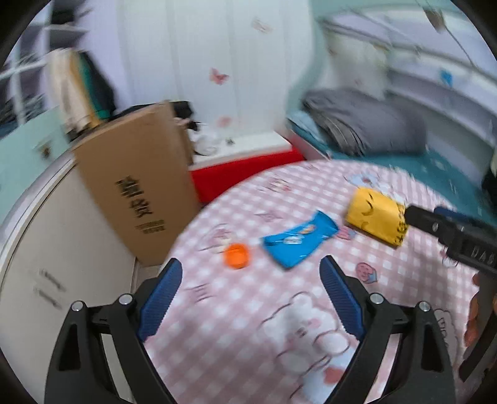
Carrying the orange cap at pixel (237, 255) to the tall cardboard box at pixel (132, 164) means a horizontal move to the left in the frame.
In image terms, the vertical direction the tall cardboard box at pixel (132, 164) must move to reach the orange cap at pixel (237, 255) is down.
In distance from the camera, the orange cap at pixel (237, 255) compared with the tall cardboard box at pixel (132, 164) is closer.
